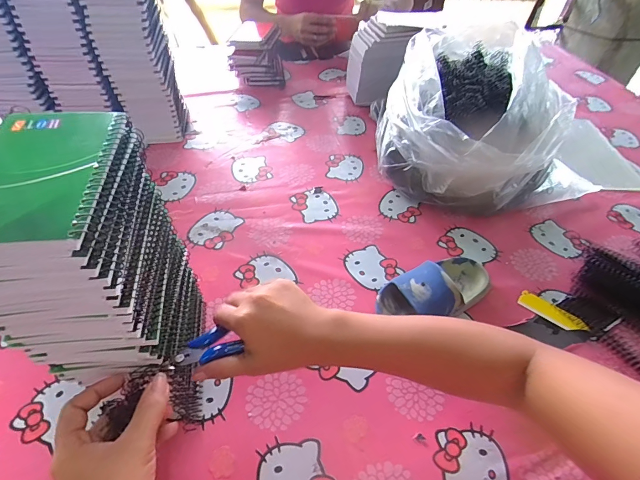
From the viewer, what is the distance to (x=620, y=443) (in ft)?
0.76

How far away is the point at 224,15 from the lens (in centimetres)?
150.5

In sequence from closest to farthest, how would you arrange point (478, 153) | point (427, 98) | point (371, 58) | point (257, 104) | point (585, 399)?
point (585, 399) < point (478, 153) < point (427, 98) < point (371, 58) < point (257, 104)

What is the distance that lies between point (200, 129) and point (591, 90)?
1179 mm

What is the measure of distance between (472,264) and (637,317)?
0.714 feet

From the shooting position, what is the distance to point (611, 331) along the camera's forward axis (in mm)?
473

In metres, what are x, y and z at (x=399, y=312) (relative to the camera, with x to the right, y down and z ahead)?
(0.105, 0.095, 0.472)

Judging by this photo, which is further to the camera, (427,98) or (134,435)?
(427,98)

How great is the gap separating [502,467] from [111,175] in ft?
1.47

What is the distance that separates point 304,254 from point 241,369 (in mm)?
250

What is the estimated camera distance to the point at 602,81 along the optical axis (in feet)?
3.48

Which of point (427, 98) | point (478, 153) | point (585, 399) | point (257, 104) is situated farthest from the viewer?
point (257, 104)

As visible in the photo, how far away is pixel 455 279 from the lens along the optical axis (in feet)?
1.70

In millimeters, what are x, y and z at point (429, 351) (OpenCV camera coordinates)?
(98, 100, 322)

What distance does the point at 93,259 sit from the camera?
20.8 centimetres

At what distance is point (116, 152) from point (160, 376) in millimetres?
187

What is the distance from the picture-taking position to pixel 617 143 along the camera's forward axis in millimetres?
796

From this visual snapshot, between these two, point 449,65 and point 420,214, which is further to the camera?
point 449,65

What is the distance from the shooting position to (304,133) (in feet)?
2.55

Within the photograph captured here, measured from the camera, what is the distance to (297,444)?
14.90 inches

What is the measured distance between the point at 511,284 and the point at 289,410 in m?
0.36

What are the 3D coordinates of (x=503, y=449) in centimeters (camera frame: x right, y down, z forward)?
(19.6, 22.3, 38.2)

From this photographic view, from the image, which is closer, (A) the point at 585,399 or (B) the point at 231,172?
(A) the point at 585,399
